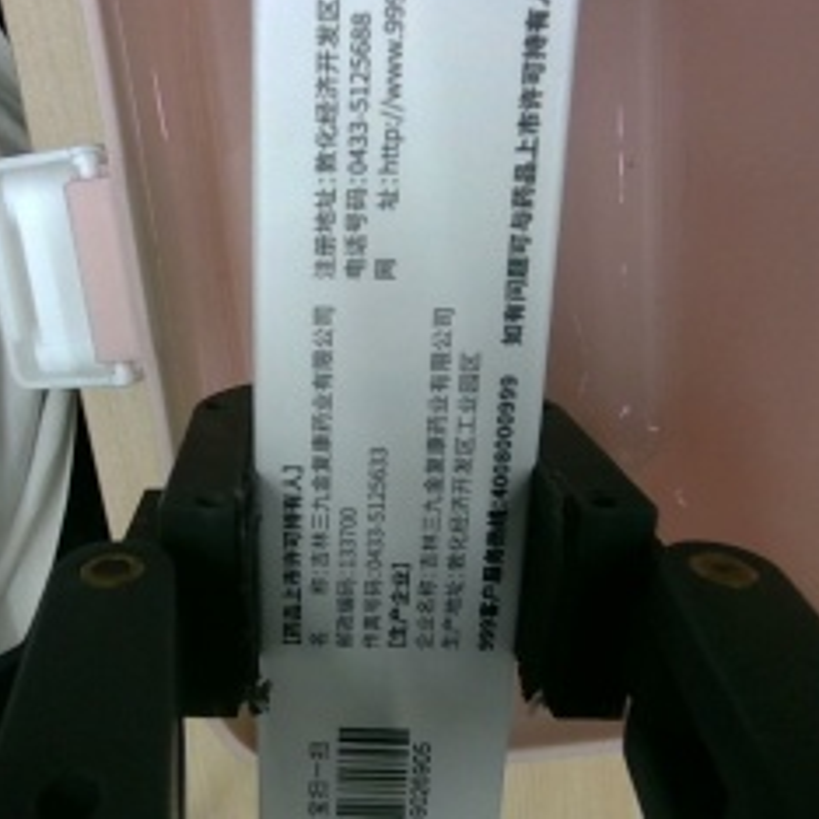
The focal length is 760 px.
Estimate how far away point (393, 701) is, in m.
0.09
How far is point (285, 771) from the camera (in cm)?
9.3
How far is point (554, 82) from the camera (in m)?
0.07
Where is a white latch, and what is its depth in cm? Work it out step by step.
Position in the image: (50, 236)
Opposite edges: (41, 156), (84, 386)
Apparent size = √((84 - 41)² + (386 - 156)²) = 234 px
True size ≈ 4.5 cm
Distance = focal length · true size / apparent size = 760 · 4.5 / 234 = 14.6 cm
